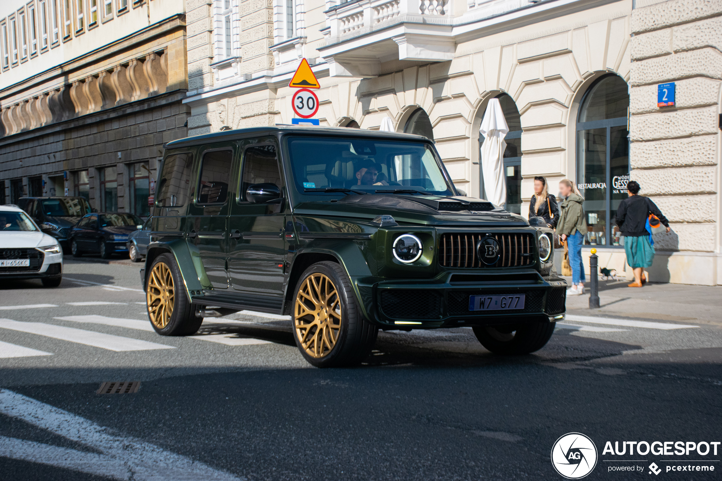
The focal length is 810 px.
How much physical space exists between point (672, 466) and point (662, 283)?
34.9 ft

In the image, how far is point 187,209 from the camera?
812 cm

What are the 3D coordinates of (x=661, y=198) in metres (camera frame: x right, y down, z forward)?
(5.16, -0.72, 13.95)

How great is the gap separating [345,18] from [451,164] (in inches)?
185

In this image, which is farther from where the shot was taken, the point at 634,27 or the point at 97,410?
the point at 634,27

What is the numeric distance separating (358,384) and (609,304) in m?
6.74

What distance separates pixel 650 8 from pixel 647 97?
150 centimetres

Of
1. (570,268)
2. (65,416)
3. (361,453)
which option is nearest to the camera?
(361,453)

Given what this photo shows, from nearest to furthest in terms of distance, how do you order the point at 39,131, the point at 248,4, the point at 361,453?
the point at 361,453
the point at 248,4
the point at 39,131

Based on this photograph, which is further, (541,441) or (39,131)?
(39,131)

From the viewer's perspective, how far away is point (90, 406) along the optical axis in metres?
5.00

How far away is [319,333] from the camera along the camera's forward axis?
6184 millimetres

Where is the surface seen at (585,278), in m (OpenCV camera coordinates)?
(4.10, 0.70, 14.85)

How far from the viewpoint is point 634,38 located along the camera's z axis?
14234 millimetres

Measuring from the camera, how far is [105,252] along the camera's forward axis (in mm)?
24984

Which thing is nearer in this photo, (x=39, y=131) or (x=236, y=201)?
(x=236, y=201)

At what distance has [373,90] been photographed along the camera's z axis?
68.6ft

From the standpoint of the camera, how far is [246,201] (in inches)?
287

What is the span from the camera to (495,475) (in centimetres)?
360

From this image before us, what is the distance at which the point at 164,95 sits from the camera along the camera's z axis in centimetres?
3036

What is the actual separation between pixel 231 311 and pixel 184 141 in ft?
5.99

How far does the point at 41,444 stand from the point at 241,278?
3.26 m

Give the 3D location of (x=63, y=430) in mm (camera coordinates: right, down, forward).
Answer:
(-1611, 1031, 4406)
